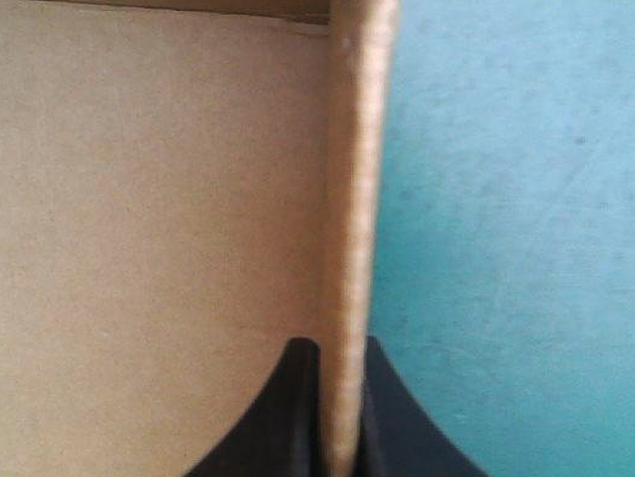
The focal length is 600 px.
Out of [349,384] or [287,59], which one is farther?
[287,59]

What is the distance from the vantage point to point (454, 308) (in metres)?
0.186

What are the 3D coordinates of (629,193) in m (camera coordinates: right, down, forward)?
(0.091, -0.013, 0.176)

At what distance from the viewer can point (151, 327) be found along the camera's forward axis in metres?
0.183

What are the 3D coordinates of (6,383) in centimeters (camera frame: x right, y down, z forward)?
(-9.7, 4.5, 19.2)

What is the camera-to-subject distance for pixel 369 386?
0.319 ft

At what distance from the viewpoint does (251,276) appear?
177mm

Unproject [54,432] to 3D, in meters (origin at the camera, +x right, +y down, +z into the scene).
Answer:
(-0.083, 0.061, 0.195)

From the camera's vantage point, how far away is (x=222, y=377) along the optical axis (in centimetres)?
18.6

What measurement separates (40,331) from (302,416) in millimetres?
128

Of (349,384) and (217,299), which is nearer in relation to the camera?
(349,384)

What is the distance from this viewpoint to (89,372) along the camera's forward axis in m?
0.189

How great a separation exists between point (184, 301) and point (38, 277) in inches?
1.73

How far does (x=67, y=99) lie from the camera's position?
0.549 ft

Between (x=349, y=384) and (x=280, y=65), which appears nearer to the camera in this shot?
(x=349, y=384)

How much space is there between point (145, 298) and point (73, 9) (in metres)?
0.082

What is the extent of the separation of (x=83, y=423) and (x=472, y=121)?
0.496ft

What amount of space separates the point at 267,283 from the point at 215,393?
0.039 m

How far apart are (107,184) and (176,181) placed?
20 mm

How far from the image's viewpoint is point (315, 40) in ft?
0.524

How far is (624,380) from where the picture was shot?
188 millimetres
